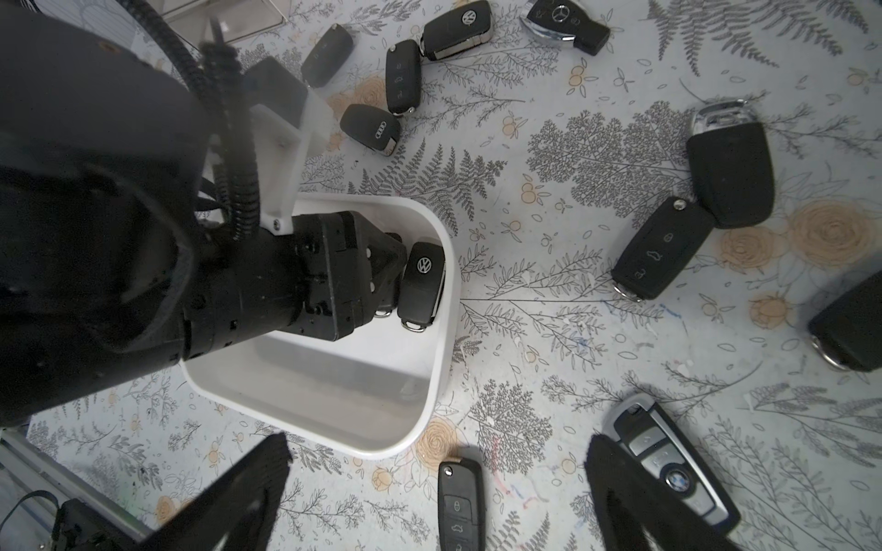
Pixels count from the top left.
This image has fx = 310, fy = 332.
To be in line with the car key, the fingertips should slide 0.5 inches to the left.
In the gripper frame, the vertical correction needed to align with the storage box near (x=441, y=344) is 1.3 inches down.
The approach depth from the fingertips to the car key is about 6.3 inches.
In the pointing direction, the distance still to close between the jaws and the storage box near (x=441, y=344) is 3.6 inches.
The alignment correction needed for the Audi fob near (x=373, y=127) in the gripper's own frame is 2.4 inches to the left and 2.9 inches up.
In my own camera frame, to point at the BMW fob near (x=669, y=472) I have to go down.
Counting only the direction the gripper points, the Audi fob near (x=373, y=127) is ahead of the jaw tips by 10.0 inches.
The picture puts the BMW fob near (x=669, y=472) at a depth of 7.2 inches.
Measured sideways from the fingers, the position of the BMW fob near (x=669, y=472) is 5.4 inches to the right.
